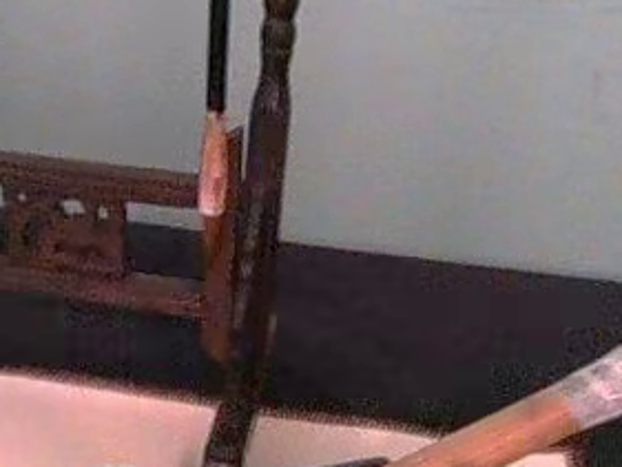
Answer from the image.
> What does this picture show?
A dark wooden rack with a brush hanging beside it stands on a black surface against a pale wall, with pale material and a light wooden handle in the foreground.
> How far off is the surface at <58, 125> from whoever took this picture in mm?
494 mm
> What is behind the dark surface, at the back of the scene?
A plain pale grey wall
> Tell me the distance from the viewpoint to the surface at <49, 341>. In mm, please.
392 mm
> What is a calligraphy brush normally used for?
Writing or painting with ink
> Give me the depth of the brush @ <454, 457>. In mm, please.
219 mm
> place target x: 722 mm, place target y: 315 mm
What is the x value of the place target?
The place target's x value is 722 mm.
